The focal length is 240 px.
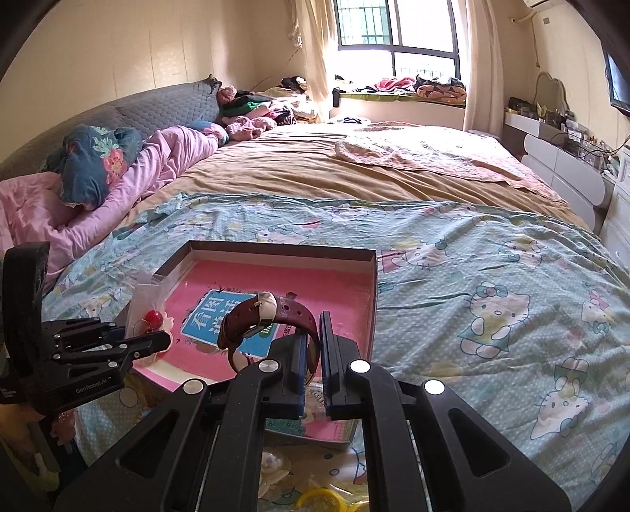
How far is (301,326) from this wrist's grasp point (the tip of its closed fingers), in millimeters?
32

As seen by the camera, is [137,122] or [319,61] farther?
[319,61]

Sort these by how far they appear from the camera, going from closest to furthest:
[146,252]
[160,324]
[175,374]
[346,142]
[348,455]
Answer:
1. [348,455]
2. [160,324]
3. [175,374]
4. [146,252]
5. [346,142]

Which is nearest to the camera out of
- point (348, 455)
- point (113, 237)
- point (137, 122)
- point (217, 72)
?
point (348, 455)

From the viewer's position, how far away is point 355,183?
583 millimetres

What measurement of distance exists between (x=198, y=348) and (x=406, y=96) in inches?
111.61

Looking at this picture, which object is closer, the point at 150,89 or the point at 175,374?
the point at 175,374

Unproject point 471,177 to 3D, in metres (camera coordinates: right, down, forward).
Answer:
(0.459, -0.237, 0.559)

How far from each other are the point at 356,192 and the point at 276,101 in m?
1.873

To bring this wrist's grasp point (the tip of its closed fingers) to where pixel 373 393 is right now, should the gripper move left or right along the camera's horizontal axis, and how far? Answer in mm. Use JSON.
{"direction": "right", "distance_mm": 17}

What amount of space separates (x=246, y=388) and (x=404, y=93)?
115.90 inches

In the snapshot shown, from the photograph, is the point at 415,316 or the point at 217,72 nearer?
the point at 415,316

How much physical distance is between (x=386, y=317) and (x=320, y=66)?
105.49 inches

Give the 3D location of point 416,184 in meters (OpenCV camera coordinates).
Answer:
(0.252, -0.180, 0.530)

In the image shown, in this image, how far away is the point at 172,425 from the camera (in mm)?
48

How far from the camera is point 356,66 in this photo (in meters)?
2.355

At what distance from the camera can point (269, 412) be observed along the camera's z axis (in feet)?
0.210

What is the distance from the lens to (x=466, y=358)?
191mm

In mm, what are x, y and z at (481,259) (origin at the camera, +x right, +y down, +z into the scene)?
(251, 0, 297)

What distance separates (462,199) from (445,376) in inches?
16.61

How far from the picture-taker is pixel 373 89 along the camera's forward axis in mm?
2217

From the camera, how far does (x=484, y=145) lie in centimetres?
92.4

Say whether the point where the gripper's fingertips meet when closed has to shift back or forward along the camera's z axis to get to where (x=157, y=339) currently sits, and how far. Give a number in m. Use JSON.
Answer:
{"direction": "forward", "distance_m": 0.038}

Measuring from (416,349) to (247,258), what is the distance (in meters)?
0.261

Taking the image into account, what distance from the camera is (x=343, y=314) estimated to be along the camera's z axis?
0.266 meters

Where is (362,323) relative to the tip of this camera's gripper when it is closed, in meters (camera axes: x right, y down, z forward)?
(0.053, 0.033, 0.123)

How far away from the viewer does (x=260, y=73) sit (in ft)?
7.303
